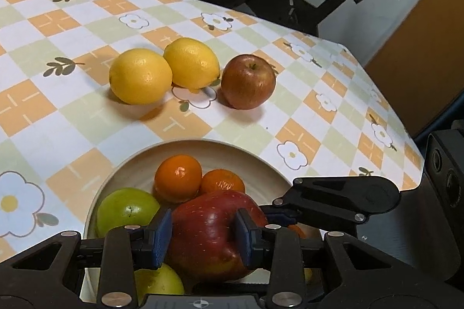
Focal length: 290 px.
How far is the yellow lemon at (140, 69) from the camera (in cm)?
26.9
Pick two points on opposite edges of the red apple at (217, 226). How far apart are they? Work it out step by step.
Actual size ≈ 5.4 cm
Endpoints: (210, 281), (223, 190)
Size in the image = √((223 − 210)² + (281 − 190)²) = 92 px
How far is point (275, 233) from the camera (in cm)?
10.6
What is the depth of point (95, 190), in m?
0.22
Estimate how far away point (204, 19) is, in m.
0.46
